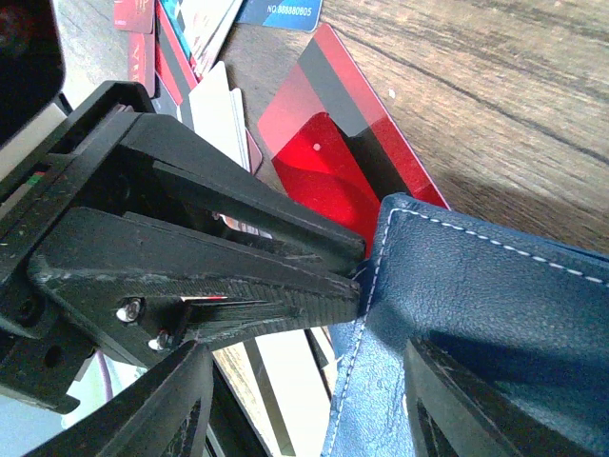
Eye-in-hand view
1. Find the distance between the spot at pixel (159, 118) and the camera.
~115 millimetres
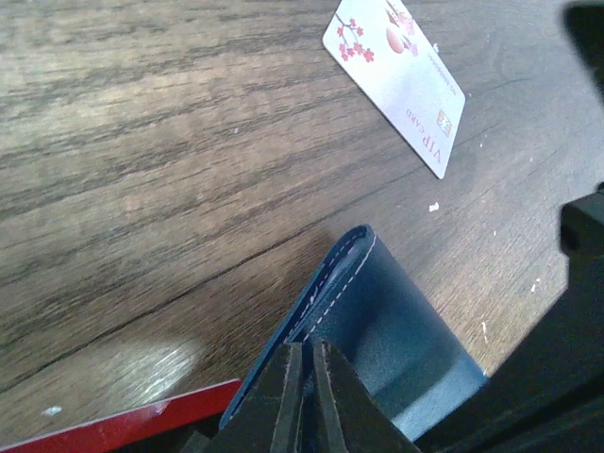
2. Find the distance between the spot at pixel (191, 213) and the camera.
~97 millimetres
